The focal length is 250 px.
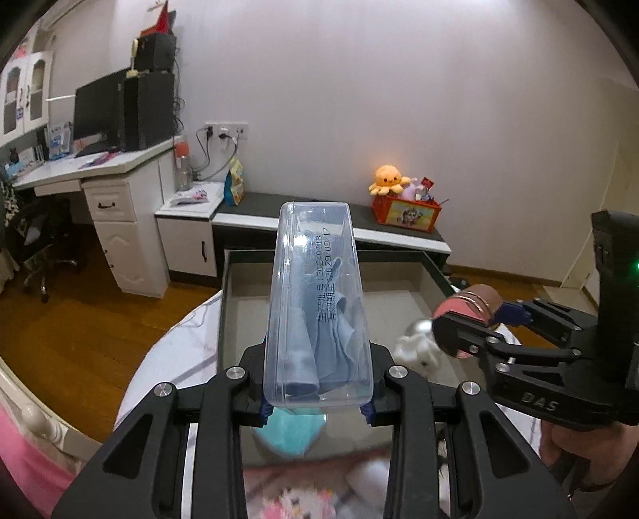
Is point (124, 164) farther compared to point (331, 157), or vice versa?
point (331, 157)

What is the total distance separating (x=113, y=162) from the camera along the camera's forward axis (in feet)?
2.280

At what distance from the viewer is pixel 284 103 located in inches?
41.00

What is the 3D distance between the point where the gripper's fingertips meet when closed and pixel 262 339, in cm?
14.7

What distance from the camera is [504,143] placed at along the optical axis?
1.085 metres

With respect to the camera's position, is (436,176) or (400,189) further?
(436,176)

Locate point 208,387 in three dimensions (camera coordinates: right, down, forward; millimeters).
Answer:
(-34, 40, 67)

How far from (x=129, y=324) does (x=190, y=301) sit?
367 mm

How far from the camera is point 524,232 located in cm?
146.6

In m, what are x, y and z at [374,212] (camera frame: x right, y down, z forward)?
(0.335, -0.273, 1.313)

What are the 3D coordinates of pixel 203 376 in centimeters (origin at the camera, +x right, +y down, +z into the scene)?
(-11.0, 11.3, 20.9)

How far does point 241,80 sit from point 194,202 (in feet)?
2.180

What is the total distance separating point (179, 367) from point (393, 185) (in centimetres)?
116.0

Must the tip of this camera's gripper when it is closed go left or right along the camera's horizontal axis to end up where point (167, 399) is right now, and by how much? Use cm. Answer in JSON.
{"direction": "left", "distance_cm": 4.5}

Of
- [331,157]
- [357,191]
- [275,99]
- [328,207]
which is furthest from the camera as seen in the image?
[357,191]

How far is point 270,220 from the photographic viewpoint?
3.573 ft

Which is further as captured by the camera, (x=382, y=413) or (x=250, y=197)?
(x=250, y=197)

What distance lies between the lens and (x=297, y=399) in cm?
6.5

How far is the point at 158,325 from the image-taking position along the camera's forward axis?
99.9 cm

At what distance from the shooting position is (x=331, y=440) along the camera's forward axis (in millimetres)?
177

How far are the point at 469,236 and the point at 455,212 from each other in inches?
10.36

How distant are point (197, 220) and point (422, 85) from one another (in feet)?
4.324

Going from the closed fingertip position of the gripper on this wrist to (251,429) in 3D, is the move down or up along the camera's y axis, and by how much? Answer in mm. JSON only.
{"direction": "down", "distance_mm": 110}

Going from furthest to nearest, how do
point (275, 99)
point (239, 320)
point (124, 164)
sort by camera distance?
point (275, 99)
point (124, 164)
point (239, 320)

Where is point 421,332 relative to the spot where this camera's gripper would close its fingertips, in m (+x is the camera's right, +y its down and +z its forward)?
(0.113, 0.039, 0.103)

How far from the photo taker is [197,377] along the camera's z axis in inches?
8.17

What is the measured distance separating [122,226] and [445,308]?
1.166 meters
